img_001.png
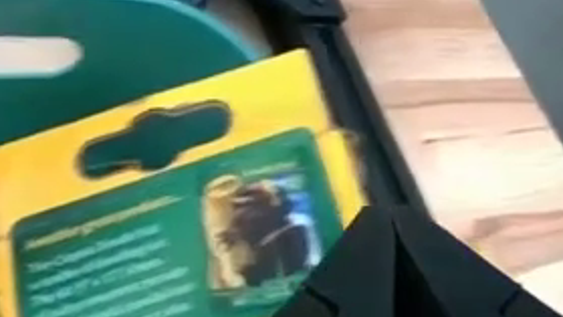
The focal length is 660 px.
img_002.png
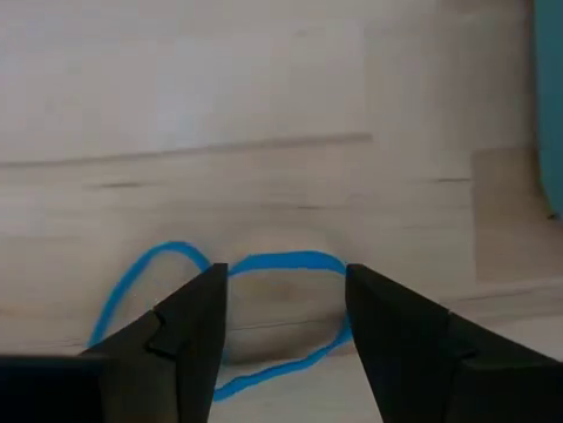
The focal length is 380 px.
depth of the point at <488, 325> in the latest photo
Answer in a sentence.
Looking through the camera, the point at <488, 325> in the latest photo is about 13.3 centimeters away.
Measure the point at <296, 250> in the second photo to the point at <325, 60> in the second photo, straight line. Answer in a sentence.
Going straight from the point at <296, 250> in the second photo to the point at <325, 60> in the second photo covers 6.2 centimeters.
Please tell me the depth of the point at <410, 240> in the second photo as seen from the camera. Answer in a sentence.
From the lens, the point at <410, 240> in the second photo is about 12.9 centimeters away.
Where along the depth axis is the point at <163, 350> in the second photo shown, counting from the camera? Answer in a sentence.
Seen from the camera, the point at <163, 350> in the second photo shown lies at a depth of 5.9 centimeters.
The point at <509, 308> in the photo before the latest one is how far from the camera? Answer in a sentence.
Relative to the camera, the point at <509, 308> in the photo before the latest one sits at a depth of 6.9 centimeters.
